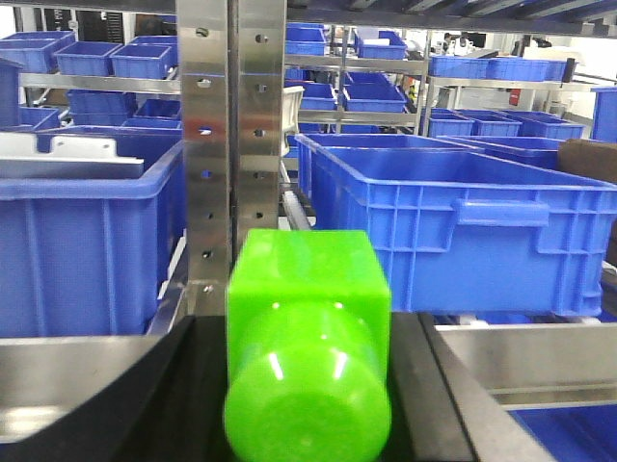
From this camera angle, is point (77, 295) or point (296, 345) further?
point (77, 295)

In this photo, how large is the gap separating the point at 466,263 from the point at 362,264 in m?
0.482

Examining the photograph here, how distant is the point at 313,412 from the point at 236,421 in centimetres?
1.3

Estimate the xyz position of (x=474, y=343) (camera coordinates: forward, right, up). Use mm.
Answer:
(588, 218, -164)

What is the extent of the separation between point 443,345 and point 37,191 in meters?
0.404

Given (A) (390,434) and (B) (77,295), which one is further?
(B) (77,295)

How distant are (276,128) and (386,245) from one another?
182 millimetres

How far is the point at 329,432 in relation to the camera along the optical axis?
79mm

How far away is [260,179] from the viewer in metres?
0.543

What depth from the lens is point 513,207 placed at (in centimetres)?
51.0

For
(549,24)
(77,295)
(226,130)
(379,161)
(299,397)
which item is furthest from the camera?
(549,24)

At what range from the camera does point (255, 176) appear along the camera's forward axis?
0.543m

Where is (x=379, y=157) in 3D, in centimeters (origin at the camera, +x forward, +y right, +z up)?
(97.0, 16.9, 10.7)

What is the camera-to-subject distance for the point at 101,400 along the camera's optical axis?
7.7 centimetres

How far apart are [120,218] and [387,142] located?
0.903 m

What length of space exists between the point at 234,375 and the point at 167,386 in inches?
0.48

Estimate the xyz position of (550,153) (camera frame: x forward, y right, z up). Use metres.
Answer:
(1.166, 0.618, 0.137)

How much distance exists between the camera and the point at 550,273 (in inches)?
21.73

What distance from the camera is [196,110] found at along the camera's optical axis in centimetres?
49.6

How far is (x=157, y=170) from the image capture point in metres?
0.507

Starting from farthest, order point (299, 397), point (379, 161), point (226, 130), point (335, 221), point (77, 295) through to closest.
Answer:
point (379, 161)
point (335, 221)
point (226, 130)
point (77, 295)
point (299, 397)

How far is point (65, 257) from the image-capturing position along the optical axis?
0.436 metres

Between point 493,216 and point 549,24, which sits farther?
point 549,24
